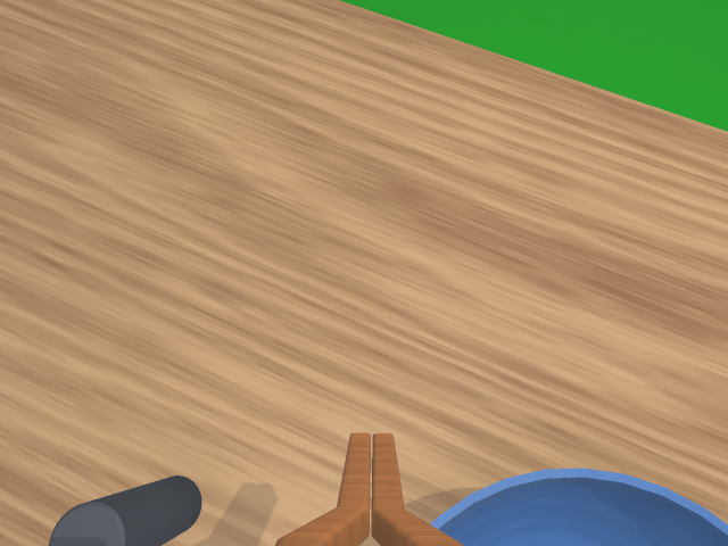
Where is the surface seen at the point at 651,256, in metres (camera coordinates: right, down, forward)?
(0.142, -0.008, 0.242)

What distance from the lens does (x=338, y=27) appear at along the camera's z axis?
0.939 ft

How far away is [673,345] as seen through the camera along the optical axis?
0.23m

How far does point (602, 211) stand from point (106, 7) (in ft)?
1.01

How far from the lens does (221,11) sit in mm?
292

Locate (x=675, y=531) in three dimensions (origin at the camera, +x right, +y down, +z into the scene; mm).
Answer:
(116, 97, 183)

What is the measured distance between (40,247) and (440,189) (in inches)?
8.29

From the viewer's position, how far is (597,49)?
1.20 metres

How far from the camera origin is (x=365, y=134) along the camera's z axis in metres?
0.27

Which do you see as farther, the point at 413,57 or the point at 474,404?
the point at 413,57

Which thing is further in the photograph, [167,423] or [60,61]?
[60,61]

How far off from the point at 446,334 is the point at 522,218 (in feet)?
0.24

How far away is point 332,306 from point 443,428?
0.08 metres

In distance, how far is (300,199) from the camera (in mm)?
257

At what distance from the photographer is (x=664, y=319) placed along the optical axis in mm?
233

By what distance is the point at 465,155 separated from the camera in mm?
261
